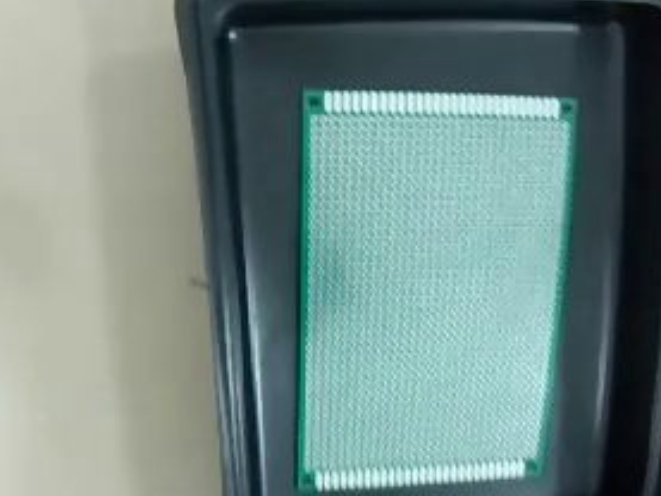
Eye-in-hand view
From where this photo was taken, how far away is pixel (x=27, y=318)? Give it in cm. No need to be exact.
approximately 23 cm
please estimate depth for pixel (x=110, y=308)
Give it in cm. No need to be exact.
approximately 24 cm
For this image, determine the depth of pixel (x=530, y=494). Give it in cm. No need to be exact.
approximately 27 cm
